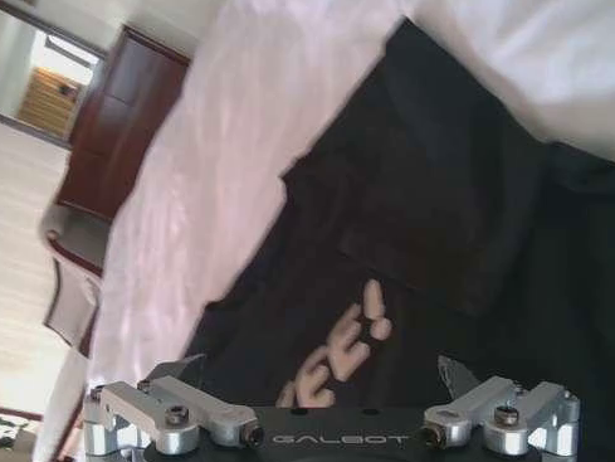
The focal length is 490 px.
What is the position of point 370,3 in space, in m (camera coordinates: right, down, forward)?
(0.064, -0.233, 0.514)

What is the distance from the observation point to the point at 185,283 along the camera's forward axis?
68.0cm

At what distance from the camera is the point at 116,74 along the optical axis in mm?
2882

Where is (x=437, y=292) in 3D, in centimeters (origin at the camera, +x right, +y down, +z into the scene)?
(7.5, 3.6, 28.6)

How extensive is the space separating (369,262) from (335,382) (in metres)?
0.087

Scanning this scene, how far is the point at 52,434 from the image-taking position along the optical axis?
339.9 centimetres

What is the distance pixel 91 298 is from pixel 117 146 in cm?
100.8

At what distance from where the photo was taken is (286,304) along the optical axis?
42.9 centimetres

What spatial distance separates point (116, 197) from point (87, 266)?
0.478 metres

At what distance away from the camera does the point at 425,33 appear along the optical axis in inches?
14.84

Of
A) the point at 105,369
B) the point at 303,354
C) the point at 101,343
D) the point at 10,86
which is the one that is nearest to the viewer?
the point at 303,354

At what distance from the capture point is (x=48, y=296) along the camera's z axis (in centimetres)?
374.8

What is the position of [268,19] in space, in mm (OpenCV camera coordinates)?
(-64, -348, 824)

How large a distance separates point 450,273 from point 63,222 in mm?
3133

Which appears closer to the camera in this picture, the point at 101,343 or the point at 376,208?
the point at 376,208

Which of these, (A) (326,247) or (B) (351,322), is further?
(A) (326,247)

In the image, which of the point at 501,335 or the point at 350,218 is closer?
the point at 501,335

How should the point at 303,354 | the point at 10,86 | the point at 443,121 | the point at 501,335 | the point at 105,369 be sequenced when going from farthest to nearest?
the point at 10,86 > the point at 105,369 > the point at 303,354 > the point at 443,121 > the point at 501,335

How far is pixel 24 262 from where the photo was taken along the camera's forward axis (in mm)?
3600

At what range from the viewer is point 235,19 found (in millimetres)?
1124

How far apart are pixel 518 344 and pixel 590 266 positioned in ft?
0.157

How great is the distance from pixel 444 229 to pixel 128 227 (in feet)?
4.197

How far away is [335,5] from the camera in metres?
0.600
